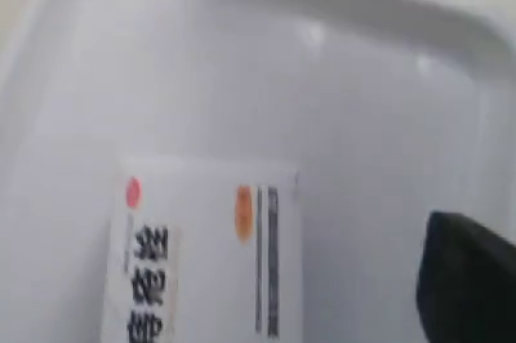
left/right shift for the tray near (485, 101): 4.4in right
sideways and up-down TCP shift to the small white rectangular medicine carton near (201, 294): 0.2in right; 1.5in down
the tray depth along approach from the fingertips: 4.6in
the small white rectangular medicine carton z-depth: 6.6in
